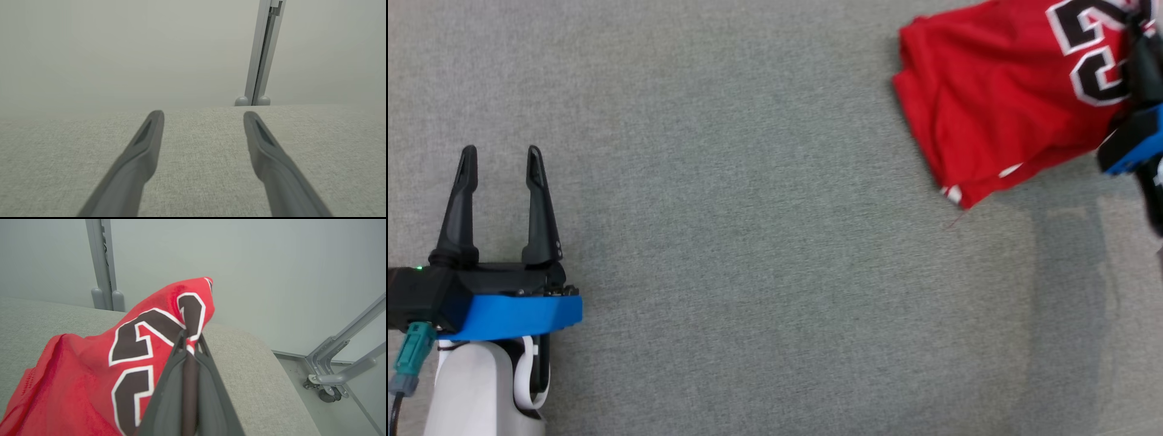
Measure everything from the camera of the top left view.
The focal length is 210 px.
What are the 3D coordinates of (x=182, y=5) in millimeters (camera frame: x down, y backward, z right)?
(-236, -480, -23)

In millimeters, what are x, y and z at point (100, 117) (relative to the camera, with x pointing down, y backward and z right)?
(11, -275, -116)

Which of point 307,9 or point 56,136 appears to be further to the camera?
point 307,9

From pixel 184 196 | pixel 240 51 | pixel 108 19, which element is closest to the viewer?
pixel 184 196

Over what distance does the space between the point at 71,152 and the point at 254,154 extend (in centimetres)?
18.9

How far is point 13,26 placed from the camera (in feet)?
1.538

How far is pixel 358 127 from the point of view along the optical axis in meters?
0.250

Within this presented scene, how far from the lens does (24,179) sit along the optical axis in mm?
176

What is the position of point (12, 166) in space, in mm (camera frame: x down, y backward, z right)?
(50, -191, -156)

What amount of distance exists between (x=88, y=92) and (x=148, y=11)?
0.838 ft

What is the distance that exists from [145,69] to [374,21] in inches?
25.22

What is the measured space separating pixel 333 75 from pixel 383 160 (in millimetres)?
504

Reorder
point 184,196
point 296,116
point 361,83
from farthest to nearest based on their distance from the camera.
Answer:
1. point 361,83
2. point 296,116
3. point 184,196

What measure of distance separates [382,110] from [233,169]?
28.6 cm

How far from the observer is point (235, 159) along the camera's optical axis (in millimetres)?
196

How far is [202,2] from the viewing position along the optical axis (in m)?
0.480

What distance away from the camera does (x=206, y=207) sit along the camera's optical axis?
0.150m

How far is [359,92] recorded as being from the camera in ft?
2.108

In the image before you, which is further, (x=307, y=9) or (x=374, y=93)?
(x=374, y=93)

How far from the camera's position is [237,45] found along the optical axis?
1.758 ft

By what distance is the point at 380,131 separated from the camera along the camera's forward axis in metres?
0.240

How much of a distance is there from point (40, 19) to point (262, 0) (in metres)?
0.503

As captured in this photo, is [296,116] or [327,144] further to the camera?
[296,116]
